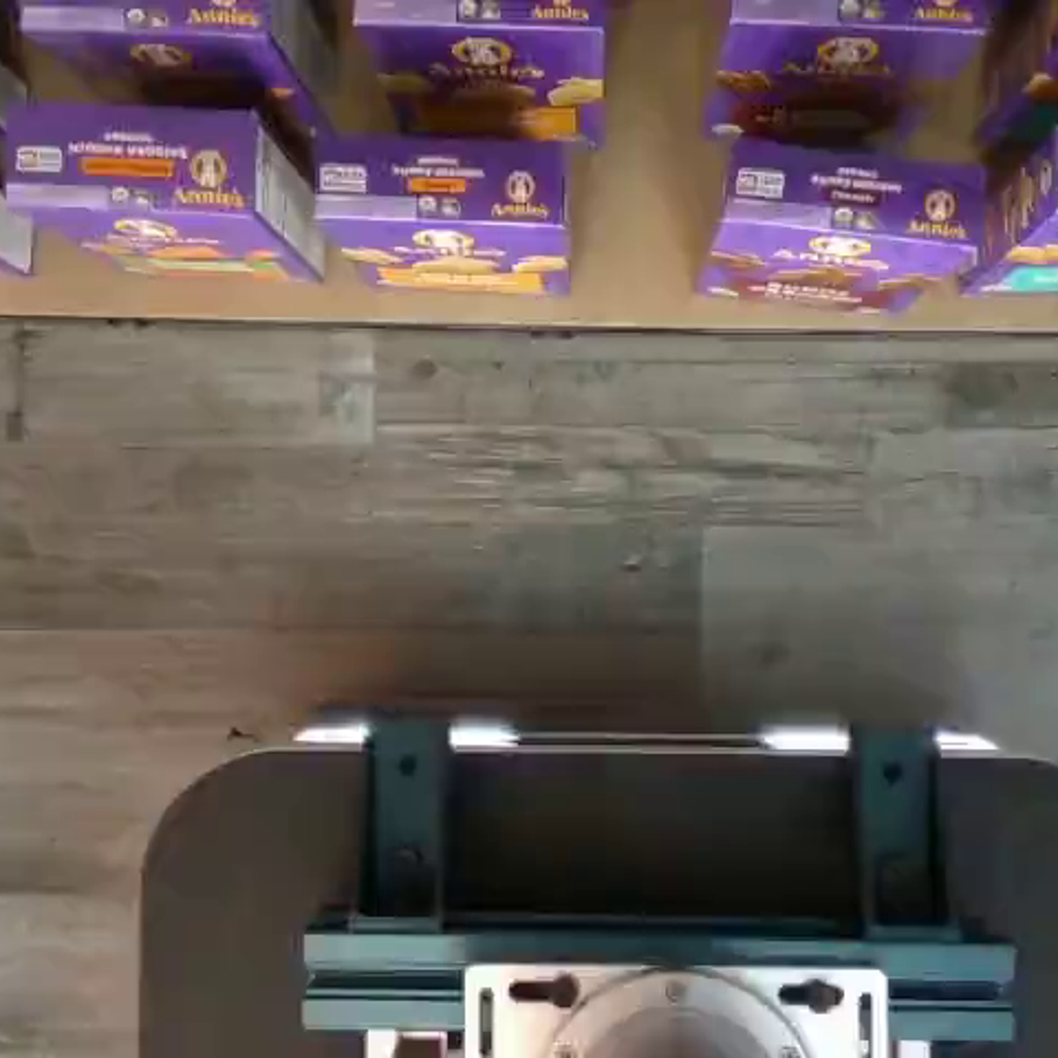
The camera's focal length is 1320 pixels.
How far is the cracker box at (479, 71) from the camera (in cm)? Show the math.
Actual span ≈ 13.0 cm
Opposite edges: (380, 71), (602, 71)
Span in the image = 602 - 380 = 222 px
Depth = focal length * actual span / span in the image = 1320 * 13.0 / 222 = 77.3 cm
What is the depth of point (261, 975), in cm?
66.3
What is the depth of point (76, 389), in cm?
100.1
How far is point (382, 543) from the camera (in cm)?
99.7
